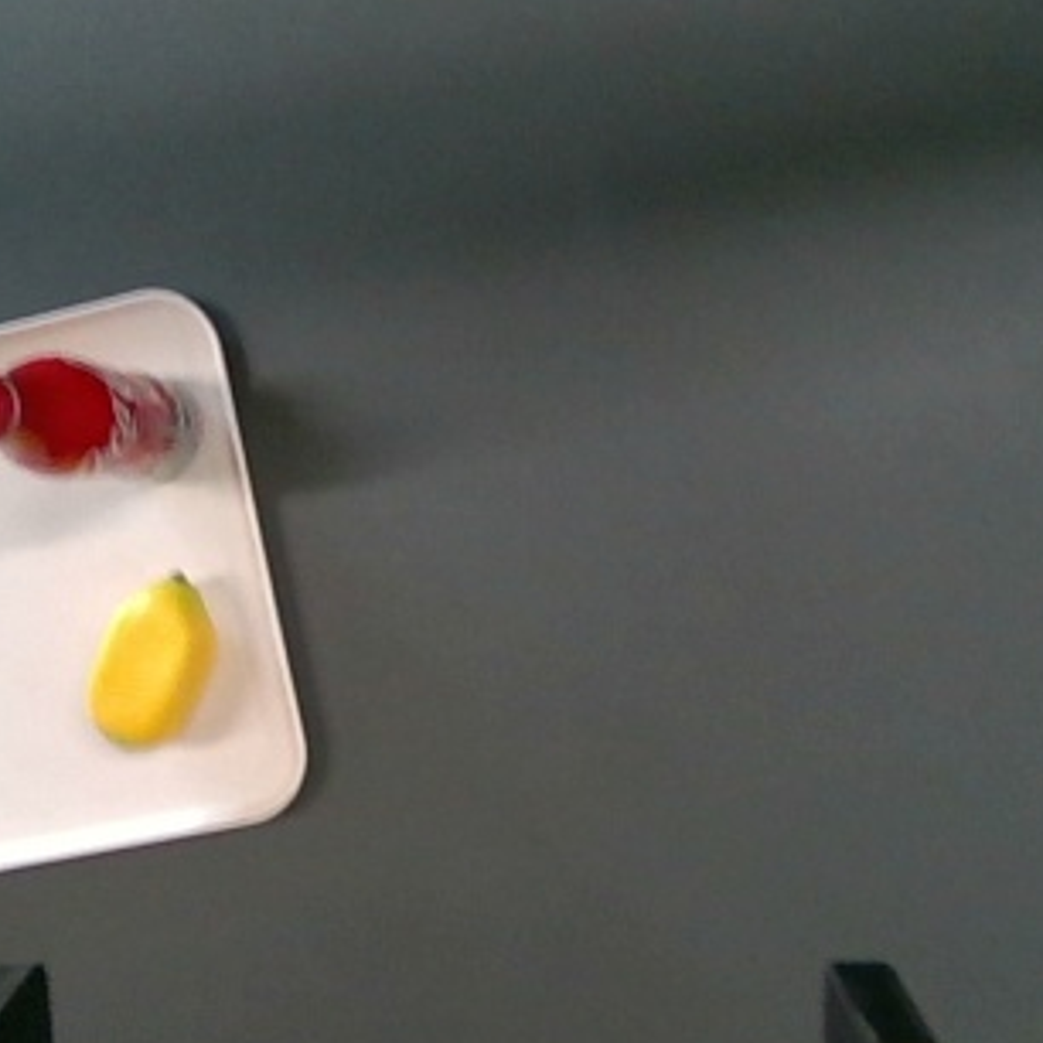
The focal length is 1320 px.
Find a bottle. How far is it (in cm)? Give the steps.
Position in the image: (56, 414)
Edges: (56, 472), (60, 356)
Size in the image = sqrt((60 - 56)**2 + (472 - 356)**2) = 116 px
Actual size ~ 4.6 cm
Distance = focal length * actual size / size in the image = 1320 * 4.6 / 116 = 52.3 cm
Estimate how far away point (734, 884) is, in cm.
63.2
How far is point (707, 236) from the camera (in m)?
0.63
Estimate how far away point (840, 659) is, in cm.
62.7
